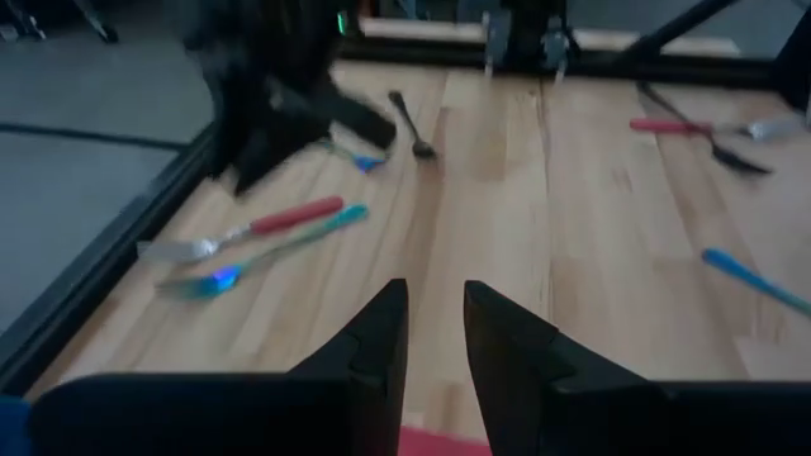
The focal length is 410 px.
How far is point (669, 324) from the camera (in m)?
0.333
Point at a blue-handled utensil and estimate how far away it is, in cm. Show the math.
Position in the image: (204, 286)
Edge pixels: (178, 293), (363, 218)
Size in the image = √((363 − 178)² + (293 − 218)²) = 200 px
True size ≈ 18.3 cm
Depth = focal length × true size ÷ size in the image = 410 × 18.3 ÷ 200 = 37.5 cm
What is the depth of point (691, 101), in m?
0.576
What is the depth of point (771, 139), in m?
0.510
